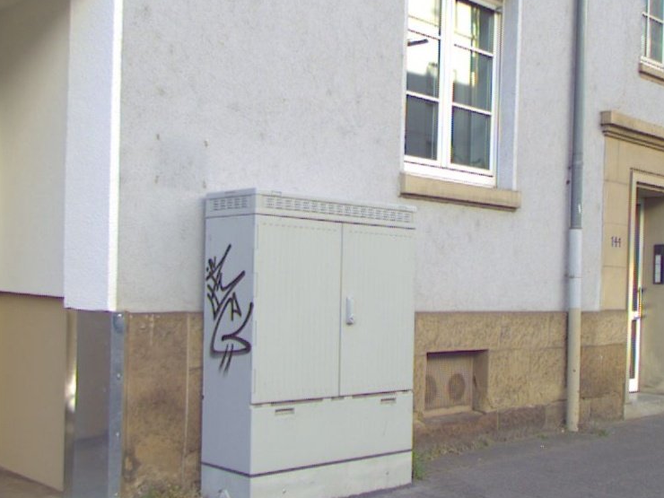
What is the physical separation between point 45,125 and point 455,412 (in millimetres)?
3871

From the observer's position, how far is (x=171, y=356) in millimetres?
5302

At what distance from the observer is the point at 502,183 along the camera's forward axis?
755 cm

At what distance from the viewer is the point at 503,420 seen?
7630 mm

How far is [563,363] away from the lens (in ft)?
27.0

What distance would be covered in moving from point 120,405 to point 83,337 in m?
0.45

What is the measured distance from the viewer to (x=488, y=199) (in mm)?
7450

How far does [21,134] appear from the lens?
5975 mm

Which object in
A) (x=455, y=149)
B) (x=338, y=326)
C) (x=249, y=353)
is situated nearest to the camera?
(x=249, y=353)

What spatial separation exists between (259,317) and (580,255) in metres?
4.17

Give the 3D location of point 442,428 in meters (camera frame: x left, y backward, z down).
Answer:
(-0.89, -7.05, 1.38)

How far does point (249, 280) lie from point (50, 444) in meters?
2.90

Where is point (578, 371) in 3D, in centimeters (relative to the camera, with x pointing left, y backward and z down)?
(-229, -820, 110)

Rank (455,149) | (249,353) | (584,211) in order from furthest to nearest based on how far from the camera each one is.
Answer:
(584,211), (455,149), (249,353)

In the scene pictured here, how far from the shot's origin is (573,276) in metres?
8.32

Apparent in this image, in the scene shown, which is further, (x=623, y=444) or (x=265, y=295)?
(x=623, y=444)

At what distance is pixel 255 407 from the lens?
16.6 ft

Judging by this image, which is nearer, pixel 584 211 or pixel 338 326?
pixel 338 326

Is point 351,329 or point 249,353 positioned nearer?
point 249,353

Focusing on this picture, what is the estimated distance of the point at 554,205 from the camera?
8.21m

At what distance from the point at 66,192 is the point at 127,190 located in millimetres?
460

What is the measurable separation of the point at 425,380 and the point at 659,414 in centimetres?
368

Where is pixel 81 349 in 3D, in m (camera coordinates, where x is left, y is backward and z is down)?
(1.48, -5.23, 0.57)
